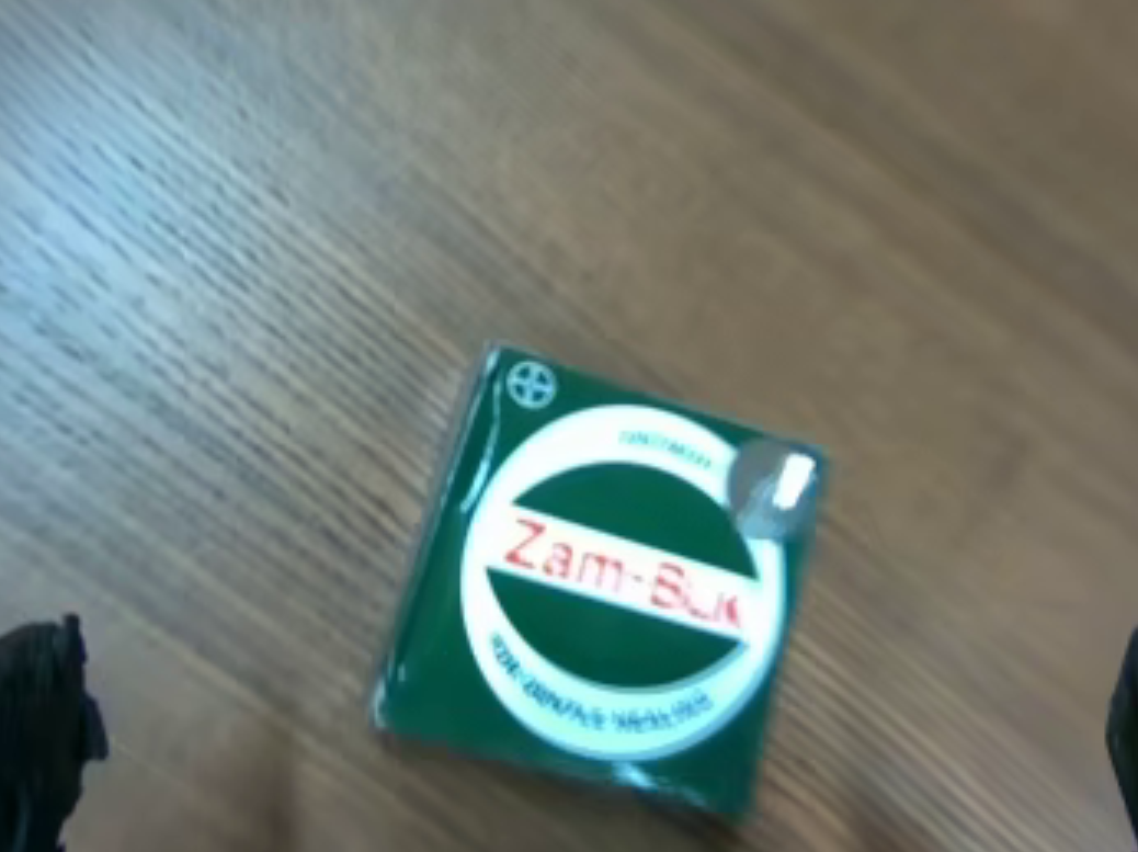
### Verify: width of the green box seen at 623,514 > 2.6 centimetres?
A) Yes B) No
A

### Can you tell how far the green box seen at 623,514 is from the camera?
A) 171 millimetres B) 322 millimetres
A

